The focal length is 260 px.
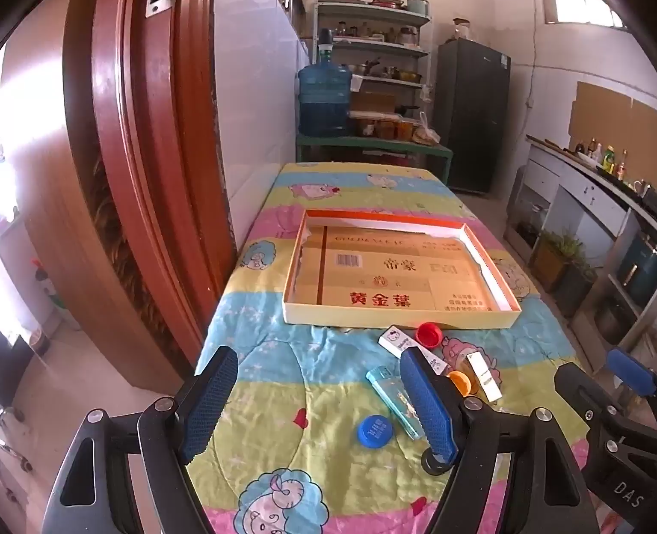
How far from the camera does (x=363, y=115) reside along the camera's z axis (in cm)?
118.3

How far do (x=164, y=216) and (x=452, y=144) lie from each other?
2.337 metres

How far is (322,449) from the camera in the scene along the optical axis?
183 millimetres

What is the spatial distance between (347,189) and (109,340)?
2.450 ft

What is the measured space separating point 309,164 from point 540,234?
1347mm

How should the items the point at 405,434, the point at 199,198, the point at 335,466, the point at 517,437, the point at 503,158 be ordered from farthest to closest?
the point at 503,158
the point at 199,198
the point at 405,434
the point at 335,466
the point at 517,437

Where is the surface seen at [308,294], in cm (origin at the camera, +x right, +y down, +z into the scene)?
(-2.5, 3.4, 32.8)

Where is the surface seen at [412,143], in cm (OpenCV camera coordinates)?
(43.9, -64.0, 121.5)

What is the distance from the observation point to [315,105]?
1.135 m

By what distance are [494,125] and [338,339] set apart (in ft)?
8.269

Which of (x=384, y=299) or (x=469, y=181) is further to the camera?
(x=469, y=181)

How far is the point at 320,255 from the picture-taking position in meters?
0.388

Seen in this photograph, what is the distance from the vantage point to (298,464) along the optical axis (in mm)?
170

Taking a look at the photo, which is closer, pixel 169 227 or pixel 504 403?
pixel 504 403

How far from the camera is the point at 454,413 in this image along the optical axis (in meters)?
0.065

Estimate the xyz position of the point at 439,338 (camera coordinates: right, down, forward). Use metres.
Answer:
(0.124, 0.079, 0.269)

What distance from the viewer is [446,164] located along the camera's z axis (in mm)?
1249

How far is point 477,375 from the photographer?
0.223 metres

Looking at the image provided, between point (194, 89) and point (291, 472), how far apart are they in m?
0.398

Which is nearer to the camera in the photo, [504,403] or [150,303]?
[504,403]

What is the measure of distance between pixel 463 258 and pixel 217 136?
426 mm

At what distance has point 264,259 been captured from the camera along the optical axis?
38.8 centimetres

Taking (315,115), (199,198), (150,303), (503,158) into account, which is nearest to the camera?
(199,198)
